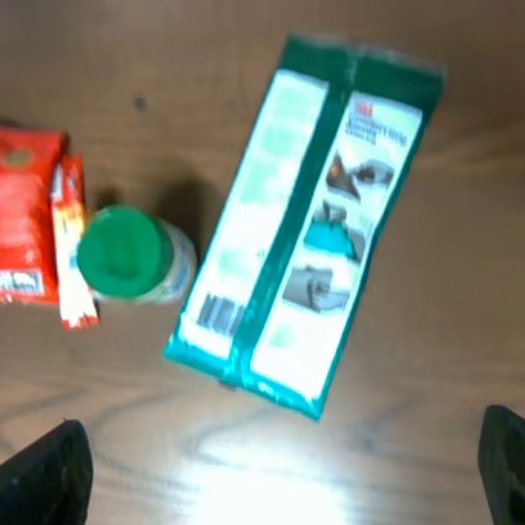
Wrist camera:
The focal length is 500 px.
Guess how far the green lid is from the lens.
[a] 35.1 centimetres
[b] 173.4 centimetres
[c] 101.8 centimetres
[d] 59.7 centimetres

[a]

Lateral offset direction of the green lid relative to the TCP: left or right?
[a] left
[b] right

[a]

